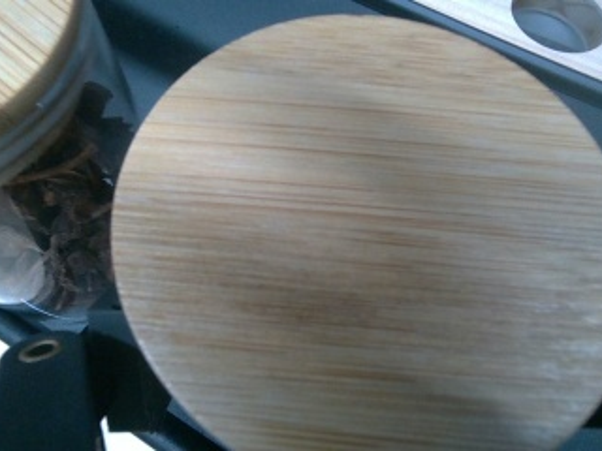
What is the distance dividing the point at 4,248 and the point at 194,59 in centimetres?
11.2

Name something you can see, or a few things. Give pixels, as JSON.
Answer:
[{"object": "round bamboo lid", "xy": [375, 233]}]

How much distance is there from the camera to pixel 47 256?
0.337 feet

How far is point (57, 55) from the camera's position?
6.2 cm

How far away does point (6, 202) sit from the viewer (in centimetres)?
9.0

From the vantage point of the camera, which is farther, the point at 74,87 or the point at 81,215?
the point at 81,215

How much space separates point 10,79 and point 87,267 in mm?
62

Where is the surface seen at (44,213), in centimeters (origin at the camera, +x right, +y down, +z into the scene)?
(-6.1, -0.3, 9.7)

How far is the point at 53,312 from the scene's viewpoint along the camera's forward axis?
11.2 centimetres

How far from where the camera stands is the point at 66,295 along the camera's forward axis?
110 millimetres

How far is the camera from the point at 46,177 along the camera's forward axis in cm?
9.1

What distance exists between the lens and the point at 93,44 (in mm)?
73

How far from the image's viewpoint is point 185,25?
181 millimetres

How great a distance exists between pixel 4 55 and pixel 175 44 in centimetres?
12.9

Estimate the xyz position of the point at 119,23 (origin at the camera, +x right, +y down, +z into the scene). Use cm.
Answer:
(-8.0, -9.0, 18.0)

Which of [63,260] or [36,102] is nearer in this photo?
[36,102]
